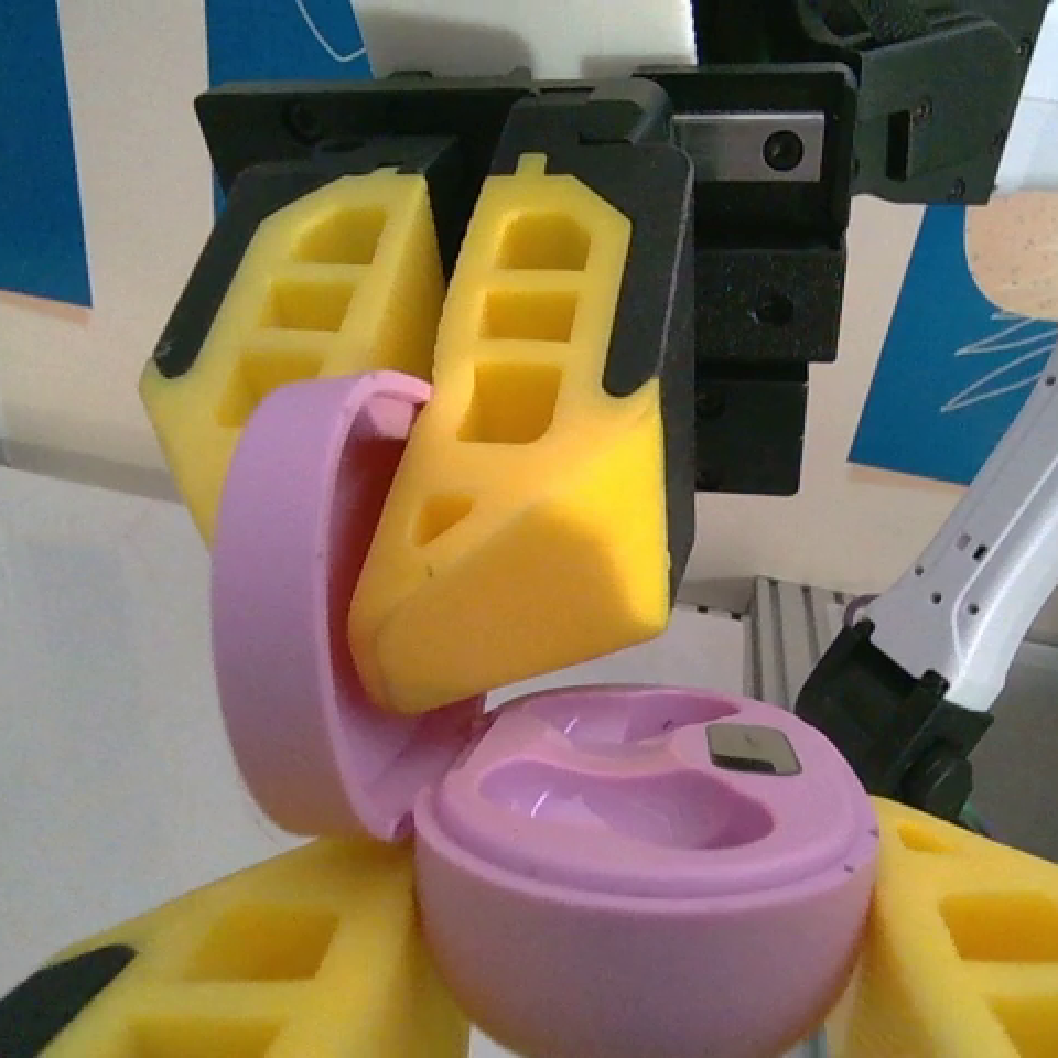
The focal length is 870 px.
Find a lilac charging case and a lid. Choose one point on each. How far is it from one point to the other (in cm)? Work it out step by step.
Lilac charging case: pixel (644, 893), depth ≈ 5.7 cm
Lid: pixel (292, 607), depth ≈ 6.2 cm
Difference across the image ≈ 3.1 cm
Depth difference = 6.2 - 5.7 = 0.5 cm
Distance = sqrt(difference across the image^2 + depth difference^2) = sqrt(3.1^2 + 0.5^2) = 3.1 cm
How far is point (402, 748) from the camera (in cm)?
8.2
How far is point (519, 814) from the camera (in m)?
0.07
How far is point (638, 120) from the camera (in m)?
0.11
